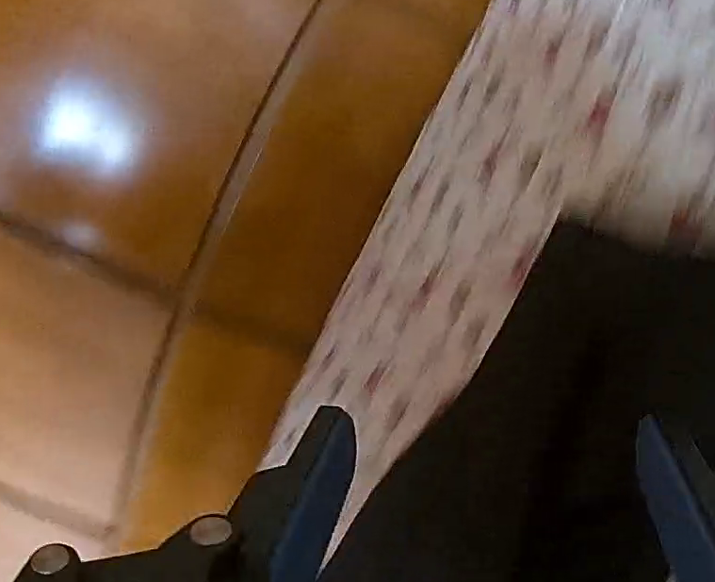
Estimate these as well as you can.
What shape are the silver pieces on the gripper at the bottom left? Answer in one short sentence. They are round, looking like slightly flattened ovals from this angle.
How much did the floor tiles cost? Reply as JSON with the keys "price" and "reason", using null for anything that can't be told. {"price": null, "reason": "The photo doesn't show what the tiles cost."}
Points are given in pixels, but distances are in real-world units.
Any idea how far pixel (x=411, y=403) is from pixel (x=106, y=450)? approximately 0.497 m
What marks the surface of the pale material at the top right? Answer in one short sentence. It is dotted with small, blurry reddish and greyish-brown marks.
